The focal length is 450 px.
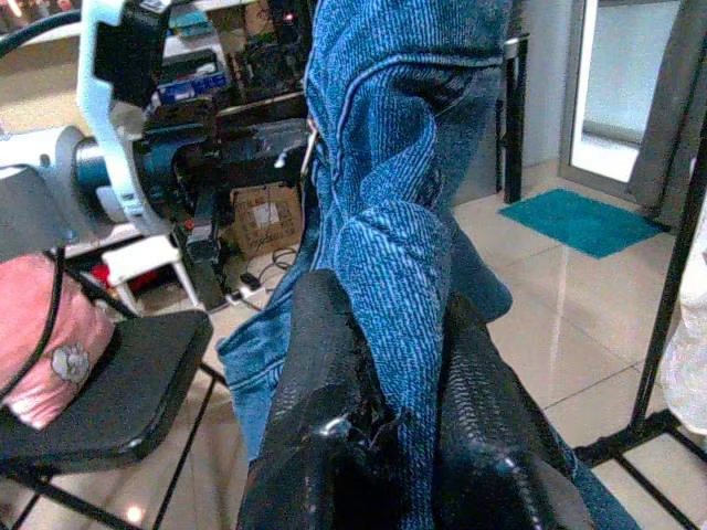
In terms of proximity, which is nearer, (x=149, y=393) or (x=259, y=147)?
(x=259, y=147)

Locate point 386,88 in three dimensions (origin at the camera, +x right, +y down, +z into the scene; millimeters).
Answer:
(6, -34, 88)

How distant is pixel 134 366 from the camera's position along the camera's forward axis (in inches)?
35.31

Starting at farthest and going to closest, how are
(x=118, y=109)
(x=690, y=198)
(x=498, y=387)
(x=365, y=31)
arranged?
(x=690, y=198)
(x=118, y=109)
(x=365, y=31)
(x=498, y=387)

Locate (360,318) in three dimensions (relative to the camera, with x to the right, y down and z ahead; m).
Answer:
(0.001, 0.008, 0.065)

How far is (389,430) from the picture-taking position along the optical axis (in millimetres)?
57

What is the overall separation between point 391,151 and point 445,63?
0.02 metres

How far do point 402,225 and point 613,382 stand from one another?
1.14 meters

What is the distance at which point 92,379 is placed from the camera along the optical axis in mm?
892

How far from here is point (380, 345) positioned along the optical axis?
6.2 centimetres

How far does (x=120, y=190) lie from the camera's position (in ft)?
0.72

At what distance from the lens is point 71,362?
85.8 centimetres

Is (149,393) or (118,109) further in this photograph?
(149,393)

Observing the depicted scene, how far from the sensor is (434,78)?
0.303ft

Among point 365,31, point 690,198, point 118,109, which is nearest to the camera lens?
point 365,31

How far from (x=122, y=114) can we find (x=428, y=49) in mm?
169

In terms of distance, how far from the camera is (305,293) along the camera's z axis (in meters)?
0.08

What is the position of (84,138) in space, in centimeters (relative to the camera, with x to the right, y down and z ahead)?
(-13.9, -6.3, 22.8)

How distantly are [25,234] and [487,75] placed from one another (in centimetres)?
23.2

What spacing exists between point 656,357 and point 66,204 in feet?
3.04

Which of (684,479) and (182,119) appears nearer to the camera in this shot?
(182,119)

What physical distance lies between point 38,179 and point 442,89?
0.689ft

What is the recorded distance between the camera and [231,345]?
160 millimetres
